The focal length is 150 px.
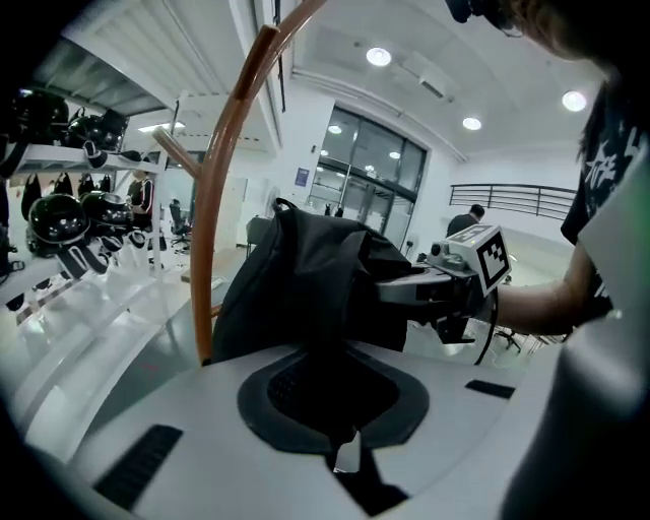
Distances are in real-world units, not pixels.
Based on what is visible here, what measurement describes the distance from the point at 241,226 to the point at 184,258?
1.52 m

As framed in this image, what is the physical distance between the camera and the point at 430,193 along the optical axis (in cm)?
425.2

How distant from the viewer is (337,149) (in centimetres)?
382.9

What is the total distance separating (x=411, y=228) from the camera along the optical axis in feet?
15.02

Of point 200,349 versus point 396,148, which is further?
point 396,148

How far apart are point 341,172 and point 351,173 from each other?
30.6cm

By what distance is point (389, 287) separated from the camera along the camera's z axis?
0.17m

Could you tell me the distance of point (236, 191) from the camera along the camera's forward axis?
304.7 cm

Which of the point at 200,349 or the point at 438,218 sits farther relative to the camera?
the point at 438,218

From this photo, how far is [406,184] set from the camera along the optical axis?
4.42 meters

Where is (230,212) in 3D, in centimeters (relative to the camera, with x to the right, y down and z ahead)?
(-221.4, -115.8, 313.7)

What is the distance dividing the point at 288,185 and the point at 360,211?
7.298 feet

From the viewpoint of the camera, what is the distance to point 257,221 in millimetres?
2036

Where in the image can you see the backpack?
(304, 288)

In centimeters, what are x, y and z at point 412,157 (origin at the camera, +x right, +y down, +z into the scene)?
(297.2, -354.9, 416.7)

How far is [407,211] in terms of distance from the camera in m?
4.68

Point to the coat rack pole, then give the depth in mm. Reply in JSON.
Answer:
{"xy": [217, 193], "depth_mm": 156}

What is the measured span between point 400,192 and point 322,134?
9.726 ft

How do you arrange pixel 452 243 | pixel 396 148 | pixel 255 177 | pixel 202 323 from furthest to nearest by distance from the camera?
pixel 396 148 > pixel 255 177 > pixel 202 323 > pixel 452 243
